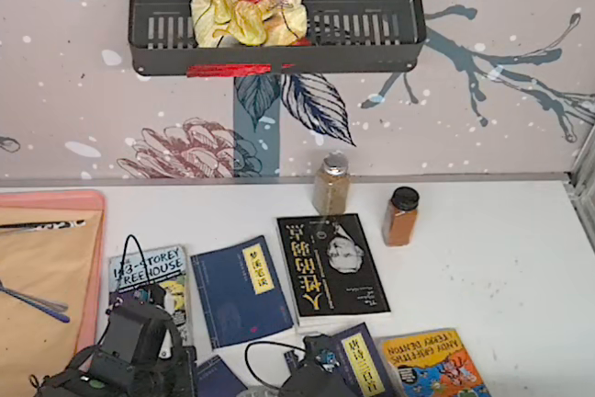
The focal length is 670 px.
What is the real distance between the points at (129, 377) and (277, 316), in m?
0.373
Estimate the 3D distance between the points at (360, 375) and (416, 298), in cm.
19.6
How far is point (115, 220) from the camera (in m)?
1.188
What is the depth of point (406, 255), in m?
1.110
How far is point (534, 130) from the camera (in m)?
1.230
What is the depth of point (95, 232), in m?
1.144
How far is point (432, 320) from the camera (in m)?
1.028
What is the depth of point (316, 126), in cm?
121.8
